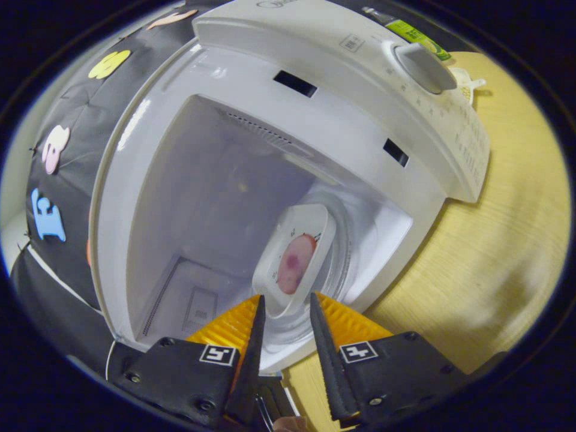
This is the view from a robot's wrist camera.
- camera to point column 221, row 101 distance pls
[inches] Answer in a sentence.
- Along the camera's viewing axis, point column 221, row 101 is 3.2 inches out.
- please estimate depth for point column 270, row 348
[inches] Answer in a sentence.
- From the viewpoint of this photo, point column 270, row 348 is 8.0 inches away.
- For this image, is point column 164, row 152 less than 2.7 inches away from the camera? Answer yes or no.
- No
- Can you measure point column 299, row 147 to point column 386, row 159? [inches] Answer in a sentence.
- The segment joining point column 299, row 147 and point column 386, row 159 has a length of 2.3 inches.
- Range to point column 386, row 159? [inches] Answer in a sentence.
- From the viewpoint of this photo, point column 386, row 159 is 4.4 inches away.
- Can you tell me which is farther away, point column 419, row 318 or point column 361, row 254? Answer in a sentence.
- Given point column 419, row 318 and point column 361, row 254, the farther one from the lens is point column 361, row 254.
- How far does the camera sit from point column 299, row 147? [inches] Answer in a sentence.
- The camera sees point column 299, row 147 at a depth of 4.7 inches.
